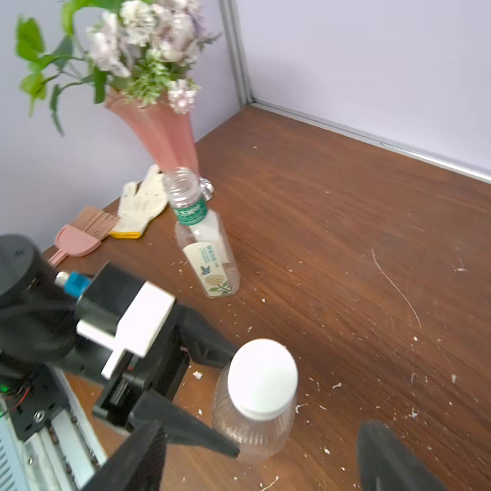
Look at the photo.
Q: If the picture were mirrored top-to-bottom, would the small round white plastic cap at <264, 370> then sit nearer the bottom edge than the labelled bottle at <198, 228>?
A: No
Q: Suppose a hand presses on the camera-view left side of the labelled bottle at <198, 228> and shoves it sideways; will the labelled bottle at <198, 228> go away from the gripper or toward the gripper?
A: Toward the gripper
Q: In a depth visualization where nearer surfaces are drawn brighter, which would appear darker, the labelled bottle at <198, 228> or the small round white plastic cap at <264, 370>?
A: The labelled bottle
